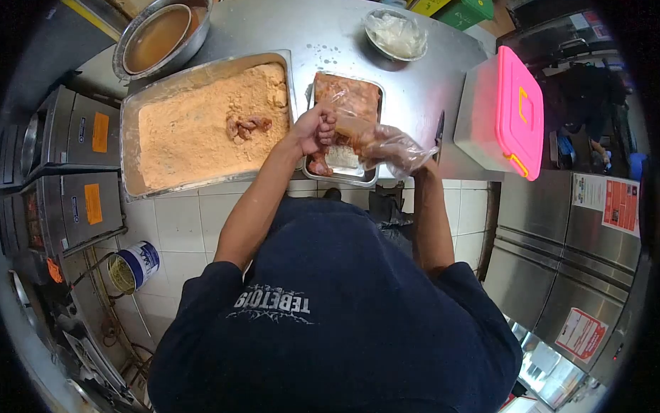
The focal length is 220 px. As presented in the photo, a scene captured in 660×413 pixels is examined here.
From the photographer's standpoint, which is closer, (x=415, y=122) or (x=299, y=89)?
(x=299, y=89)

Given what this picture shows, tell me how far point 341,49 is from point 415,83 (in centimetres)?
27.5

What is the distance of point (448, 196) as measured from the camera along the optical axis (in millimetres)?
1594

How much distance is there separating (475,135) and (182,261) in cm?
176.7

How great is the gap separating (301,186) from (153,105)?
0.988m

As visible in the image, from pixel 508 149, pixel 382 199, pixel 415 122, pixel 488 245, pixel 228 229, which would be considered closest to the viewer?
pixel 228 229

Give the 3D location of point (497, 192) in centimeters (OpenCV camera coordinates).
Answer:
(142.9, -12.4, 147.2)

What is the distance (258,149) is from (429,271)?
490 mm

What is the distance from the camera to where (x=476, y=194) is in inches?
65.75

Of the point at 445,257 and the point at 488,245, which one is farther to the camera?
the point at 488,245

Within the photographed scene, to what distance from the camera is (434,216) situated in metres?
0.366

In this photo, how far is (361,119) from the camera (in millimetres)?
528

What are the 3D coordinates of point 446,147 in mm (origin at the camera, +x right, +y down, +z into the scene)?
(392, -197, 647)

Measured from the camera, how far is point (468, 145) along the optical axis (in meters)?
0.617

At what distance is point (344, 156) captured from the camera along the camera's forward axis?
24.08 inches

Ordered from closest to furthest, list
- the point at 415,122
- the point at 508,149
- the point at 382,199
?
the point at 508,149
the point at 415,122
the point at 382,199

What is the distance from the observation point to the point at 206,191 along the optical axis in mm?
1260

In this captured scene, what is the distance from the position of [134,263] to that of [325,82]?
4.739 feet

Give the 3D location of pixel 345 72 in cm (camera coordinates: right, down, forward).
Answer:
(5.1, -40.7, 57.6)

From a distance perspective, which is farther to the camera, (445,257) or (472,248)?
(472,248)

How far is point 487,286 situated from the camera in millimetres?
1592

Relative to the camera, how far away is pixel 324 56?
555 mm

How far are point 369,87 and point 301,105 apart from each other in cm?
19.6
